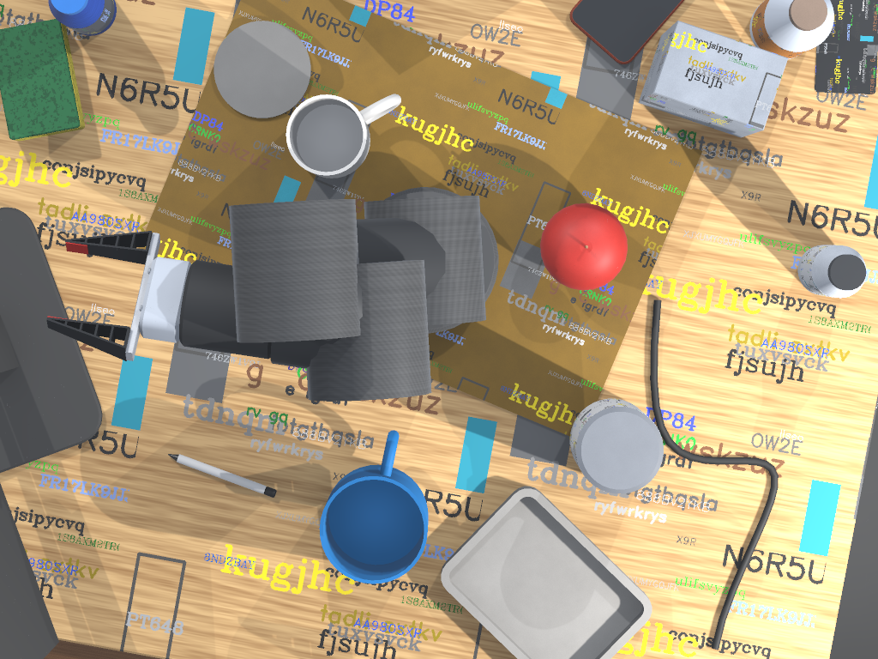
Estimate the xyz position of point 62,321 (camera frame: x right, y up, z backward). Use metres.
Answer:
(-0.295, 0.006, -1.942)

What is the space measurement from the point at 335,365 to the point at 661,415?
0.395 m

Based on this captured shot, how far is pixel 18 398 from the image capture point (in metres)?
2.193

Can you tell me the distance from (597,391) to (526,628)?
22.0cm

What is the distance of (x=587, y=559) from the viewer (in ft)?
7.234

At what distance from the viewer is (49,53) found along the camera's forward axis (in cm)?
215.6

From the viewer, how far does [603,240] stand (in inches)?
83.76

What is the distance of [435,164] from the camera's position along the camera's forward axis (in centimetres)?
219.3

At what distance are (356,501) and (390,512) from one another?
0.032 m

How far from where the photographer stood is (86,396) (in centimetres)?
219.3

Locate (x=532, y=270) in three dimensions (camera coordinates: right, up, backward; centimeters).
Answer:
(8.3, 5.2, -219.6)

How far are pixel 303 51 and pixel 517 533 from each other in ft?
1.526

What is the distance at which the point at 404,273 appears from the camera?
6.312 ft

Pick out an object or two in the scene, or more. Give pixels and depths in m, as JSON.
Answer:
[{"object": "can", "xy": [616, 446], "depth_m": 2.092}, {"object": "mug", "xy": [375, 522], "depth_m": 2.203}]

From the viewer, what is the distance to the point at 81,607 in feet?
7.251
